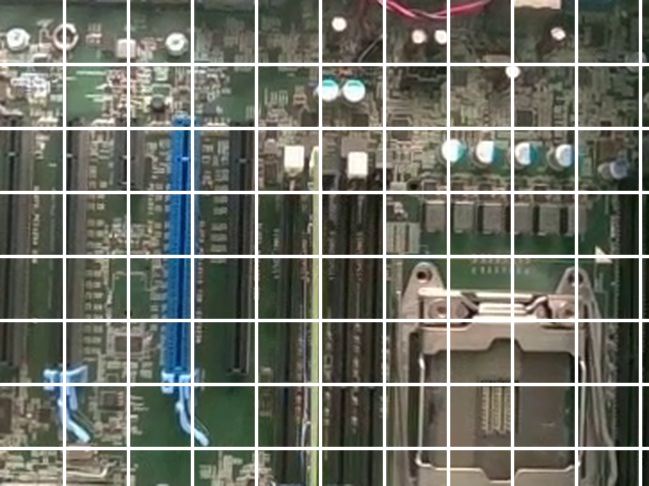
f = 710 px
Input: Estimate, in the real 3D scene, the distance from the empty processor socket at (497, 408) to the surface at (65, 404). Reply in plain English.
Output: Measured point to point, the empty processor socket at (497, 408) and the surface at (65, 404) are 15.5 cm apart.
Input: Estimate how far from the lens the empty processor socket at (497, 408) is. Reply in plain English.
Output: In camera coordinates, the empty processor socket at (497, 408) has a depth of 26.1 cm.
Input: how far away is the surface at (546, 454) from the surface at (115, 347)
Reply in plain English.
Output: Measured point to point, the surface at (115, 347) and the surface at (546, 454) are 16.2 cm apart.
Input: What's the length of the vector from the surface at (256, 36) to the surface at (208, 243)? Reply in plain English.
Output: The surface at (256, 36) and the surface at (208, 243) sit about 7.9 cm from each other.
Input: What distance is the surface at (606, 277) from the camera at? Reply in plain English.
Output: The surface at (606, 277) has a depth from the camera of 26.9 cm.
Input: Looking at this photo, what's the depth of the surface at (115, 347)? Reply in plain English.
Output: From where the picture was taken, the surface at (115, 347) is about 25.3 cm away.
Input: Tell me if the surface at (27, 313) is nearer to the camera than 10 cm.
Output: no
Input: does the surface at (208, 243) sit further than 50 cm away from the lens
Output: no
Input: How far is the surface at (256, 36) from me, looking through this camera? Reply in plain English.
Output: The camera depth at the surface at (256, 36) is 26.1 cm.
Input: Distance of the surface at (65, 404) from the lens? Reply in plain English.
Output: From the lens, the surface at (65, 404) is about 23.7 cm away.
